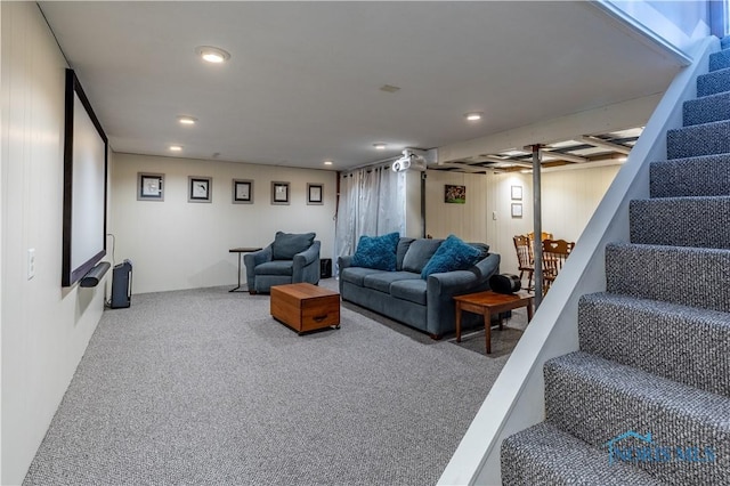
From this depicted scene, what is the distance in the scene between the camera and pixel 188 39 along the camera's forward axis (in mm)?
2088

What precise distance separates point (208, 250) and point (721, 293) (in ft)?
20.3

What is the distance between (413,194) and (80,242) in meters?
4.14

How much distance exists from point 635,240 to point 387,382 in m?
1.72

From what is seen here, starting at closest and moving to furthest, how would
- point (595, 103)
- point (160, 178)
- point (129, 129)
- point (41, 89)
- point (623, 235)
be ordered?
1. point (623, 235)
2. point (41, 89)
3. point (595, 103)
4. point (129, 129)
5. point (160, 178)

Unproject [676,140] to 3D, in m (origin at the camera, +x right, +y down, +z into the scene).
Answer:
(1.53, -0.50, 1.81)

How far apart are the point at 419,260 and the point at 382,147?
1.67m

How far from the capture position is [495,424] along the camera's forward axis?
3.40 feet

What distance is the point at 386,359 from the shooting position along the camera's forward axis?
2977 millimetres

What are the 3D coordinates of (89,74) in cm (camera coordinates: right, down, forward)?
(-194, -118, 260)

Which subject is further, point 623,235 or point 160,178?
point 160,178

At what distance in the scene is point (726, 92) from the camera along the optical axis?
6.14 feet

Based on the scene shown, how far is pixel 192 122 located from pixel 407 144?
259cm

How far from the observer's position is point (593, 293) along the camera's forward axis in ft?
4.39

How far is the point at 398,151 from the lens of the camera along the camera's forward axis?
5336 millimetres

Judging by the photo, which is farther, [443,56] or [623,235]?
[443,56]

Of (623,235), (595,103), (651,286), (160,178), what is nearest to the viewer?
(651,286)

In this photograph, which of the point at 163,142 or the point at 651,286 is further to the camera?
the point at 163,142

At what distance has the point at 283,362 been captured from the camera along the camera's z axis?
9.56 feet

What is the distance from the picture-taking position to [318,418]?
209 cm

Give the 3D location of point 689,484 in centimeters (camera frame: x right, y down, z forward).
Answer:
(74, 55, 85)

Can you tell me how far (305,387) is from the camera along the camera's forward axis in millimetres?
2475

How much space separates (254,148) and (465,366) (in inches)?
157
